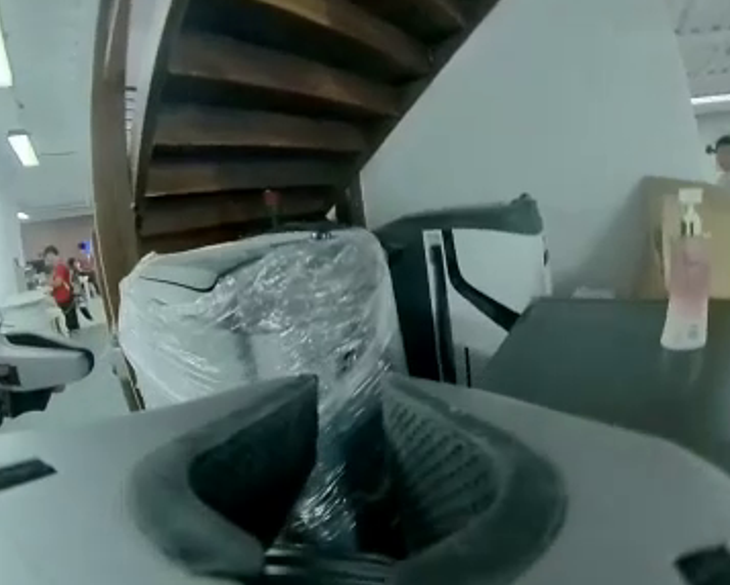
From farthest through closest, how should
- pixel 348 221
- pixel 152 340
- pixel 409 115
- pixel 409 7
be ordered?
pixel 348 221
pixel 409 115
pixel 409 7
pixel 152 340

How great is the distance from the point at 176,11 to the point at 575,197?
1.588 metres

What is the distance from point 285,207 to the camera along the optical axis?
171.7cm

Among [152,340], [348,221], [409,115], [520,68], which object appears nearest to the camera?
[152,340]

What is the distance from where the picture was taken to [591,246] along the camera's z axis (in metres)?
1.195

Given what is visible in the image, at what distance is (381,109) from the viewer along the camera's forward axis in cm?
132.9

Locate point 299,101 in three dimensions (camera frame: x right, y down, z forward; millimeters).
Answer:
(-268, -775, 1081)

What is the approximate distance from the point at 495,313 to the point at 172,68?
4.135 ft

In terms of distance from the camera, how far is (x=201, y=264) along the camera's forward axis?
531 mm

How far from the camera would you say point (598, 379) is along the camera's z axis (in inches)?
15.62

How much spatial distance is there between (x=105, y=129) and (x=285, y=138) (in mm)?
760

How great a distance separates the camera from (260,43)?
0.805 m

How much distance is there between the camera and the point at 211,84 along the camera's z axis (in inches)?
31.75

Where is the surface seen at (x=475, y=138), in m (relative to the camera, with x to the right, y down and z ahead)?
(0.548, -0.730, 1.322)

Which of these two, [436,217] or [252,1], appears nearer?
[252,1]

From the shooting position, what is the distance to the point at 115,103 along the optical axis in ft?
2.792

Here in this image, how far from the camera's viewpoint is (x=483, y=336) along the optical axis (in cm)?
103.7

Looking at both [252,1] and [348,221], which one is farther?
[348,221]

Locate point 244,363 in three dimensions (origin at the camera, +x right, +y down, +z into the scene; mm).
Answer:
(-196, 120, 490)

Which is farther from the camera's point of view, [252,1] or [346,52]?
[346,52]

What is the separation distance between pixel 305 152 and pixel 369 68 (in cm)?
52.1

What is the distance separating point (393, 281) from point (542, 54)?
3.907ft

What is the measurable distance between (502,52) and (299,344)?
1473 millimetres
